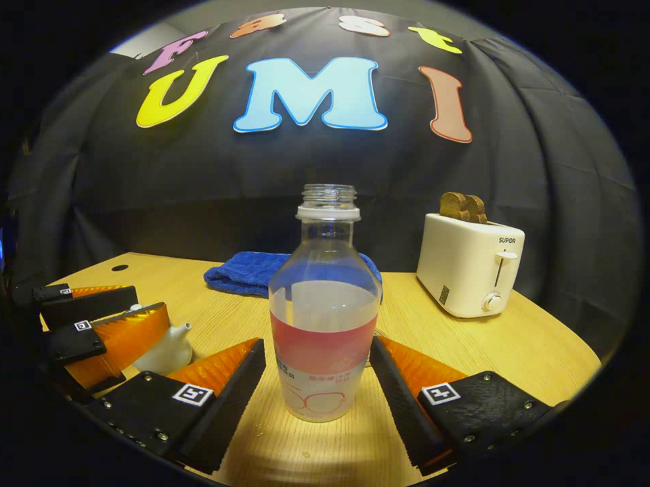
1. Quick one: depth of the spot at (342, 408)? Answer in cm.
11.7 cm.
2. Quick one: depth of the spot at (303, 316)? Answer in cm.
9.2 cm.
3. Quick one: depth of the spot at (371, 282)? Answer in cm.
10.5 cm.
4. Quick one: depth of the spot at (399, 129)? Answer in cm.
41.8 cm.
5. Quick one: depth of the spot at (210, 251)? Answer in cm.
50.8 cm.
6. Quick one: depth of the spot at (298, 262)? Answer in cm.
10.3 cm.
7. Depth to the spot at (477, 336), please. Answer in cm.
22.5 cm.
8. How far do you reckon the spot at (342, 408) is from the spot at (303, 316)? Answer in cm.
11.0 cm.
